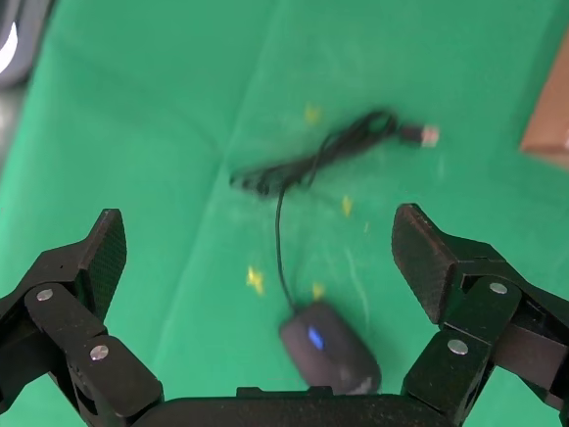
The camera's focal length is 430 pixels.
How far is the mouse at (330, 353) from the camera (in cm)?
35.6
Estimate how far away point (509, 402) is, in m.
0.42
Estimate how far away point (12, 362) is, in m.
0.09
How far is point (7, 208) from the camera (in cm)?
33.3
